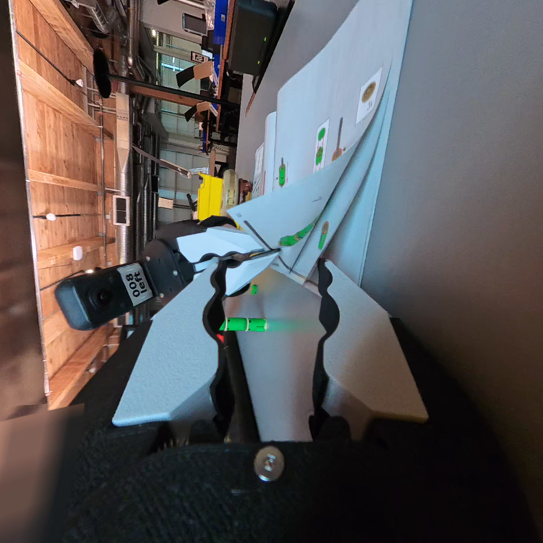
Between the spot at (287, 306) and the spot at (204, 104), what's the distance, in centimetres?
Roughly 506cm in a straight line.

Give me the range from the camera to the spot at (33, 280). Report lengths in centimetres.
About 287cm from the camera.

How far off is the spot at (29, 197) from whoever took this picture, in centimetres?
I'd say 268cm.

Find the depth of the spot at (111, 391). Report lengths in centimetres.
7cm.

